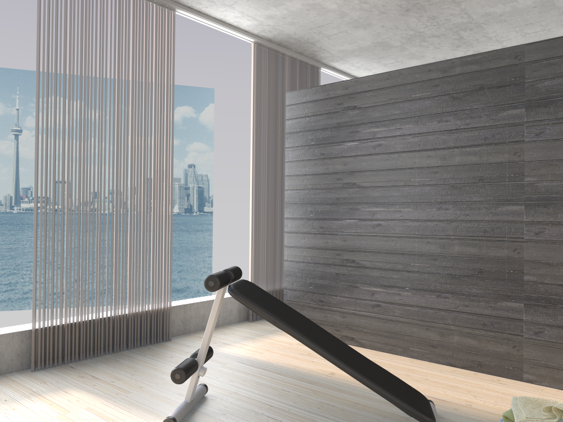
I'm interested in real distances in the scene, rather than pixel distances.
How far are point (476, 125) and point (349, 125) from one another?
1.02 meters

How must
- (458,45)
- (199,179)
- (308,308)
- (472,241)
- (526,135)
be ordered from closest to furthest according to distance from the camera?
(526,135), (472,241), (308,308), (458,45), (199,179)

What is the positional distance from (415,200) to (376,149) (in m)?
0.52

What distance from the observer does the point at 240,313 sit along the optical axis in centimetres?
471

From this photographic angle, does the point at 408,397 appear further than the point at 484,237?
No

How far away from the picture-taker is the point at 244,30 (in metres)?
4.57

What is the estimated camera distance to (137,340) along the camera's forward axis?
3761 millimetres

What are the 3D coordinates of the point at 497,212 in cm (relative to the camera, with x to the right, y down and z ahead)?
(141, 1, 319)

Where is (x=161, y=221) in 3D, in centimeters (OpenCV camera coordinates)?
(-96, 8, 393)

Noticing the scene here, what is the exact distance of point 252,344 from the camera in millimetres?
3892

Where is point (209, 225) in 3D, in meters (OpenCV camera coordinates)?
(-4.98, 0.97, 33.59)

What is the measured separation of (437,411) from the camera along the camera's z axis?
2.59 meters

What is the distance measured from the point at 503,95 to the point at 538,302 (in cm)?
133

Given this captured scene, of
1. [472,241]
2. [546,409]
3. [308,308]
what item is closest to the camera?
[546,409]

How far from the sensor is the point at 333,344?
2.41 m

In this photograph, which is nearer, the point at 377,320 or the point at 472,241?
the point at 472,241

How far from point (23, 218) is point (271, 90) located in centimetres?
2941

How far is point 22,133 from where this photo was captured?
2979 centimetres

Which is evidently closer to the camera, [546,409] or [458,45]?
[546,409]

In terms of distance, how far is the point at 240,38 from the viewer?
4.66m

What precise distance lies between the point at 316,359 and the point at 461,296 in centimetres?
110

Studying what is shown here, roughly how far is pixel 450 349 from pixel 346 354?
134 cm

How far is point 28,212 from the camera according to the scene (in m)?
29.9
